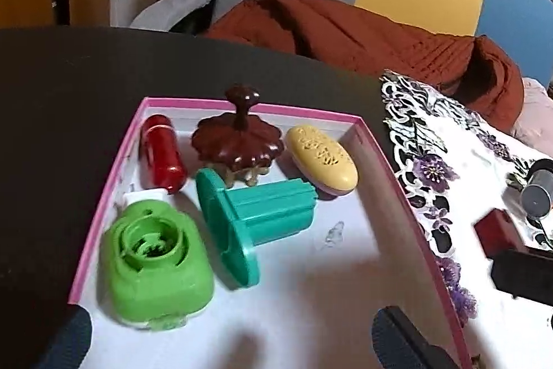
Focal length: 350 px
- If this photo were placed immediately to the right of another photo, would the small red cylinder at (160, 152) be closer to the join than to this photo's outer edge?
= yes
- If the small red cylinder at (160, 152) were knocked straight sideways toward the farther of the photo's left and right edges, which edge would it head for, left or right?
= right
